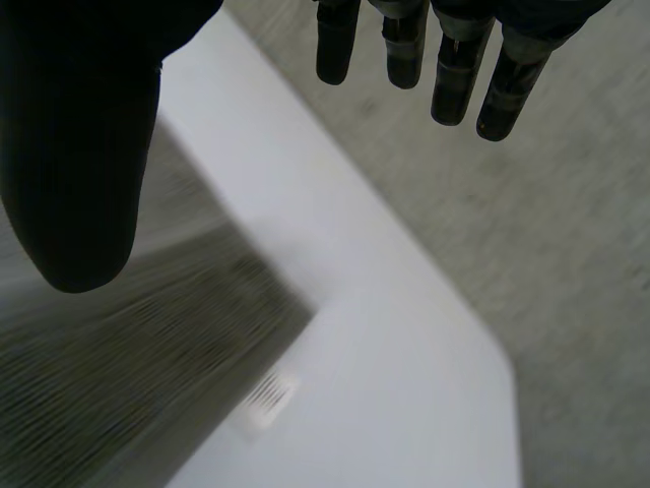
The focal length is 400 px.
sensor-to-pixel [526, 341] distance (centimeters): 68.2
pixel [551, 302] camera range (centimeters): 62.8
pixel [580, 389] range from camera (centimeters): 67.1
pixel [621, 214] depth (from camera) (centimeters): 52.9
